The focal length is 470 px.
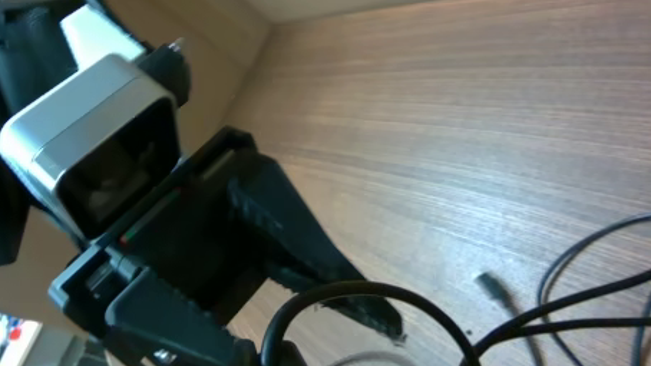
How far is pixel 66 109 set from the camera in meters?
0.115

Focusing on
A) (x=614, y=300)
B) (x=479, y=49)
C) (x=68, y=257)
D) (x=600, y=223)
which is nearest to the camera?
(x=614, y=300)

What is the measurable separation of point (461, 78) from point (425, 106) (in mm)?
49

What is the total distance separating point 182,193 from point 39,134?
6.5cm

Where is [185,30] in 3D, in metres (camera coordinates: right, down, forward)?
(-0.279, -0.302, 0.900)

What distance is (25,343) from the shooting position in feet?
5.713

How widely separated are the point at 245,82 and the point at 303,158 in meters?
0.362

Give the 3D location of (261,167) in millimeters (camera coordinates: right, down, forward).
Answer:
(-25, -6, 176)

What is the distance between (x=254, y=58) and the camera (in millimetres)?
987

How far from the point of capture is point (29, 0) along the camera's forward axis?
174mm

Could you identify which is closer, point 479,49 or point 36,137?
point 36,137

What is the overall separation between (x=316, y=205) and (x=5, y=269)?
2.030 ft

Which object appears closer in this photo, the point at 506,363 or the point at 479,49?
the point at 506,363

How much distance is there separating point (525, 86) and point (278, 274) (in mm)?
375

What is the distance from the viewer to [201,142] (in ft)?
3.190

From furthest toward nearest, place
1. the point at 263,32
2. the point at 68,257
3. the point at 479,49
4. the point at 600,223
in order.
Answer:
the point at 263,32
the point at 68,257
the point at 479,49
the point at 600,223

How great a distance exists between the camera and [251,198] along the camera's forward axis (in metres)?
0.168

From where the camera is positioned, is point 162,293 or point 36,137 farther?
point 162,293

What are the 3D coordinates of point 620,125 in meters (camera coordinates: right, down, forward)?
(0.232, -0.045, 0.400)

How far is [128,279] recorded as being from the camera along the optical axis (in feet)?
0.499

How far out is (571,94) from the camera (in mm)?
441

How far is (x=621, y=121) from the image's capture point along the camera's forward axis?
40.1cm

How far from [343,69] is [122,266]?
617 millimetres
